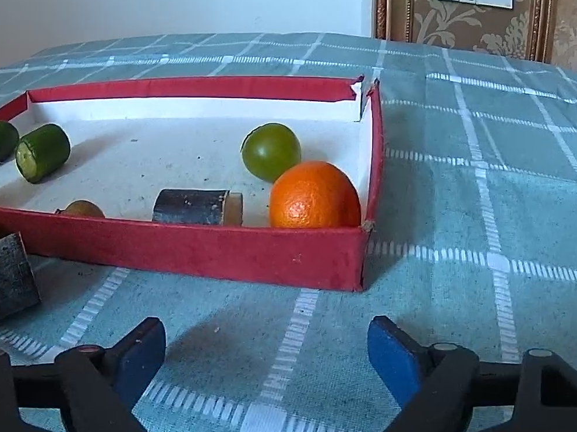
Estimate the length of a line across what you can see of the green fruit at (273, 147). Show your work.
Actual size ≈ 3.4 cm
Opposite edges: (247, 168), (293, 133)
Size in pixels = √((293 − 247)² + (168 − 133)²) = 58 px
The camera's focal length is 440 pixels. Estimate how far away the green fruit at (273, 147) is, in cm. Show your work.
Depth = focal length × actual size ÷ size in pixels = 440 × 3.4 ÷ 58 = 25.8 cm
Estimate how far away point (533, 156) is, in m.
0.288
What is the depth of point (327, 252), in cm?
17.4
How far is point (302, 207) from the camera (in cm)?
17.9
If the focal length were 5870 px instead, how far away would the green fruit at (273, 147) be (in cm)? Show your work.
Depth = focal length × actual size ÷ size in pixels = 5870 × 3.4 ÷ 58 = 344.1 cm
